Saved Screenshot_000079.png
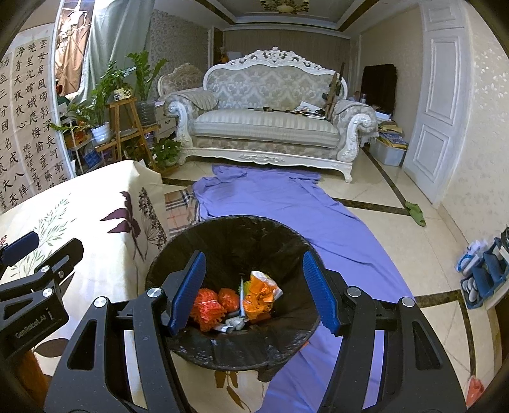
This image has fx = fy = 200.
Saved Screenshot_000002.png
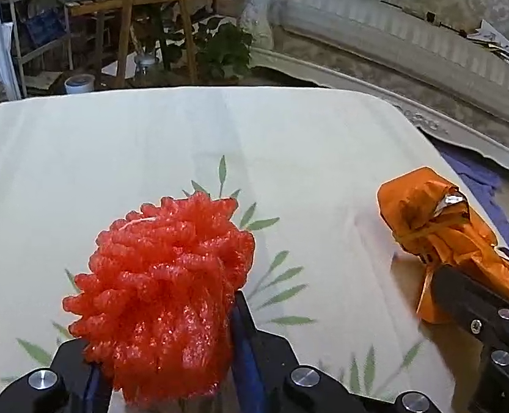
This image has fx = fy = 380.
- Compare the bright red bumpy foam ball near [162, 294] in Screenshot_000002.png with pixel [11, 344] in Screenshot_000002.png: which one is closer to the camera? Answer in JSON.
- {"estimate": "bright red bumpy foam ball near [162, 294] in Screenshot_000002.png"}
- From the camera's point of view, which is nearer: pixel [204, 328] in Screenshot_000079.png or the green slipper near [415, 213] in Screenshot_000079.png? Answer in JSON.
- {"estimate": "pixel [204, 328] in Screenshot_000079.png"}
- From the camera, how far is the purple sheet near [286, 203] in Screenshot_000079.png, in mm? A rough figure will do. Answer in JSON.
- {"estimate_mm": 1325}
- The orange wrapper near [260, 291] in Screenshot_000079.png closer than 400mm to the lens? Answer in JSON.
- {"estimate": true}
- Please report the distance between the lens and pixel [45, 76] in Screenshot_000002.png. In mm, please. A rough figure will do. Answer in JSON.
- {"estimate_mm": 1196}
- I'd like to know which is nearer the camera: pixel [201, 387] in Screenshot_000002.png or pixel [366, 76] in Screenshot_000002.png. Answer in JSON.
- {"estimate": "pixel [201, 387] in Screenshot_000002.png"}
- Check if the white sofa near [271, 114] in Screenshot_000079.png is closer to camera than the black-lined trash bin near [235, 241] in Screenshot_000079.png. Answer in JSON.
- {"estimate": false}
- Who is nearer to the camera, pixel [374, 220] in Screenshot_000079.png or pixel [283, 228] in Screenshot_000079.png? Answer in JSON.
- {"estimate": "pixel [283, 228] in Screenshot_000079.png"}
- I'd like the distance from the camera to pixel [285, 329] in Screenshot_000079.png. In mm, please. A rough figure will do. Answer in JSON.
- {"estimate_mm": 226}
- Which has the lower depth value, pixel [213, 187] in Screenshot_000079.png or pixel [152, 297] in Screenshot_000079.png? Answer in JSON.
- {"estimate": "pixel [152, 297] in Screenshot_000079.png"}
